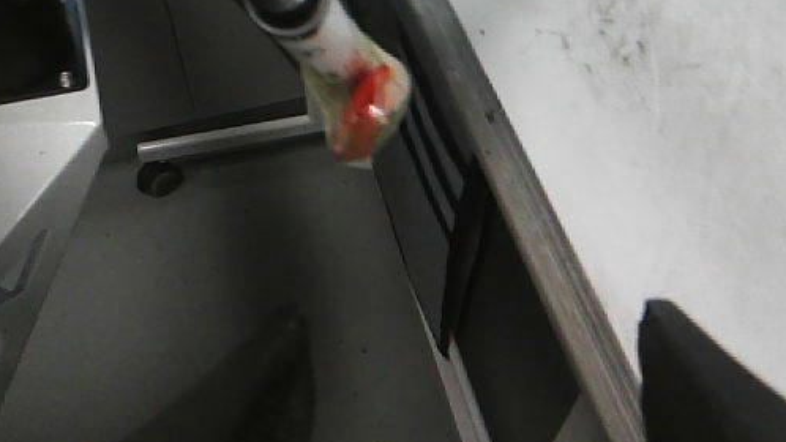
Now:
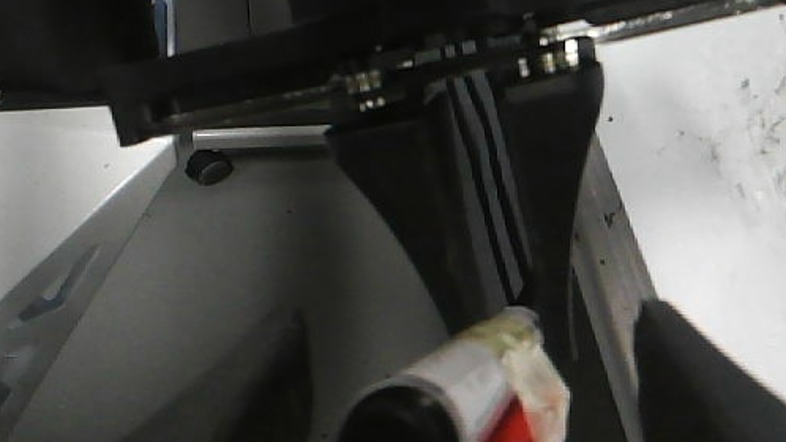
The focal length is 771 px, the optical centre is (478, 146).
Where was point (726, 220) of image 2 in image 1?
[580, 95]
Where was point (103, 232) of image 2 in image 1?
[49, 218]
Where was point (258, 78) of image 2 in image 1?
moved
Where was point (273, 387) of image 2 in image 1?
on the gripper
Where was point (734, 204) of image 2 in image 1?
[584, 80]
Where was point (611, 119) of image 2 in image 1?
[482, 31]
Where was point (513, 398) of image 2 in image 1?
moved
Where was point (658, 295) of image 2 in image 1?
[534, 169]
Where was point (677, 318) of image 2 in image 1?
on the gripper
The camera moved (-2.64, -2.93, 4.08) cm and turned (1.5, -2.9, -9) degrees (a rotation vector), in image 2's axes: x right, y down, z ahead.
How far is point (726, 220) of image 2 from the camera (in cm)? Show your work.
Match in image 1: (580, 95)
Lens distortion: small
With the camera's turn undone = (580, 95) rotated by (-1.5, 2.9, 9) degrees = (625, 135)
Disparity in x = 625 - 726 = -101 px
Pixels from centre = 625 - 478 = 147 px
Depth = (focal length * move right - pixels from centre * move ahead) / disparity = (771 * (-2.64) - 147 * 4.08) / (-101) = (-2035.44 - 599.76) / (-101) = -2635.2 / (-101) = 26.1 cm
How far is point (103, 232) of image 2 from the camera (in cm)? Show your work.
Match in image 1: (49, 218)
Lens distortion: small
With the camera's turn undone = (49, 218) rotated by (-1.5, 2.9, 9) degrees = (91, 173)
Disparity in y = 173 - 232 = -59 px
Pixels from centre = 173 - 146 = 27 px
Depth = (focal length * move down - pixels from centre * move ahead) / disparity = (771 * (-2.93) - 27 * 4.08) / (-59) = (-2259.03 - 110.16) / (-59) = -2369.19 / (-59) = 40.2 cm
